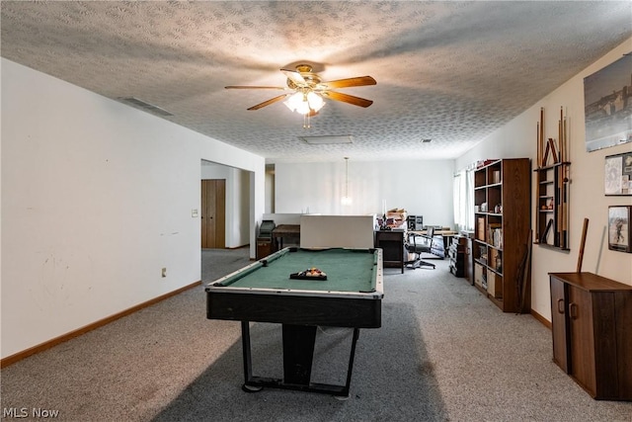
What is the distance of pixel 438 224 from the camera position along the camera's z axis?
868cm

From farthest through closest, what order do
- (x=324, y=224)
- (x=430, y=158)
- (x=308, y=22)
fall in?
1. (x=430, y=158)
2. (x=324, y=224)
3. (x=308, y=22)

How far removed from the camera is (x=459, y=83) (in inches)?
127

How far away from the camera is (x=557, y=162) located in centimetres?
336

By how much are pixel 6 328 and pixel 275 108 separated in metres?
3.25

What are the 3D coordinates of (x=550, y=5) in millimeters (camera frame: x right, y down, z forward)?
(1367, -1197, 1953)

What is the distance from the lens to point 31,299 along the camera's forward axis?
290cm

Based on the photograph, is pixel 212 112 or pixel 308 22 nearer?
pixel 308 22

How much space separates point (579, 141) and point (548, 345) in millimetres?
1876

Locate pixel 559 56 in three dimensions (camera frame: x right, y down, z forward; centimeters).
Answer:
(193, -122, 265)

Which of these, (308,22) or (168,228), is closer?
(308,22)

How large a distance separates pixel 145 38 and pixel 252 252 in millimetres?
5824

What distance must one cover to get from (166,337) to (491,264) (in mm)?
4117

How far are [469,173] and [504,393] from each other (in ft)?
18.0

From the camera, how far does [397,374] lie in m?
2.58

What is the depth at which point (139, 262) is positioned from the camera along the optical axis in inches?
164

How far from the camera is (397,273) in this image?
630cm

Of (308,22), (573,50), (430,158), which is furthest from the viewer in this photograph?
(430,158)

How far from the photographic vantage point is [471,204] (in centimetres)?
696

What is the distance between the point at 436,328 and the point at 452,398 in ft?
4.36

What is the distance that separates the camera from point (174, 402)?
221 cm

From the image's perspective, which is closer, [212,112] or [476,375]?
[476,375]

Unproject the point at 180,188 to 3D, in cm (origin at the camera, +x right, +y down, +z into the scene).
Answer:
(-202, -34, 498)
